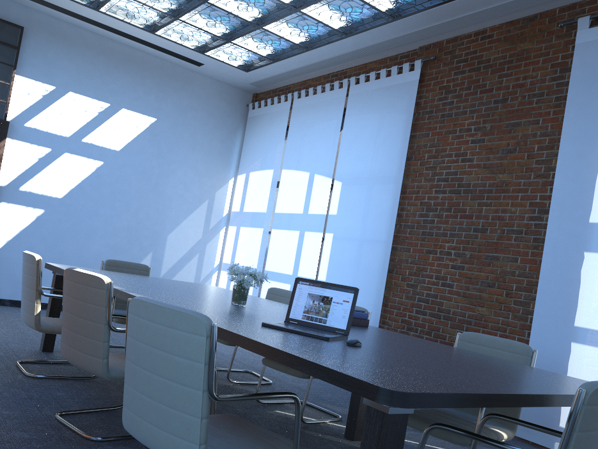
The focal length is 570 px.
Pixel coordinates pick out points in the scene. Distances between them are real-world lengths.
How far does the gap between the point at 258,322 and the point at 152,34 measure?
19.8 ft

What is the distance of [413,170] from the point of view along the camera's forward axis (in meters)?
6.56

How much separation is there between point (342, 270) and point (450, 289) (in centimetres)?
160

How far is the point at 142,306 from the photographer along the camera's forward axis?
7.10 ft

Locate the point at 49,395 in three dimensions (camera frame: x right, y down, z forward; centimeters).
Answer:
(-171, 117, 381)

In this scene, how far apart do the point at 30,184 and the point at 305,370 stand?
22.5ft

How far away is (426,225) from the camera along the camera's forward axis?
625 cm

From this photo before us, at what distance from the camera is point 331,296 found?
3124 millimetres

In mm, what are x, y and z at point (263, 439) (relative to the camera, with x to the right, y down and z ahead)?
(-151, 904, 2351)

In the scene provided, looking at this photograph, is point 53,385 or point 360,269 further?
point 360,269

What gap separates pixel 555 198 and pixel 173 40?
5512 mm

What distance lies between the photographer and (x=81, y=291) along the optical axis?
3198 millimetres

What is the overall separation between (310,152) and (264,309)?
426 centimetres

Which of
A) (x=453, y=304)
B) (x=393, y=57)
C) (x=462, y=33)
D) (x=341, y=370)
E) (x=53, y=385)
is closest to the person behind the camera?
(x=341, y=370)

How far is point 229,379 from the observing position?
5147mm

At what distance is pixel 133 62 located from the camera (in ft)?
28.1

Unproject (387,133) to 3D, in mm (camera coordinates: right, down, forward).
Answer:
(1069, -1090, 6895)

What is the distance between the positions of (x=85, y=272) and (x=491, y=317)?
150 inches

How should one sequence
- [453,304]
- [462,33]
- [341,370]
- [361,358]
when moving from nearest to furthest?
[341,370]
[361,358]
[453,304]
[462,33]

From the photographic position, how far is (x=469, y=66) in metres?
6.21

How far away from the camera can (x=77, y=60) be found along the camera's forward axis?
8066 millimetres

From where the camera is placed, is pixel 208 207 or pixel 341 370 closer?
pixel 341 370

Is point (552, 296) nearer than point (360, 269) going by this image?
Yes
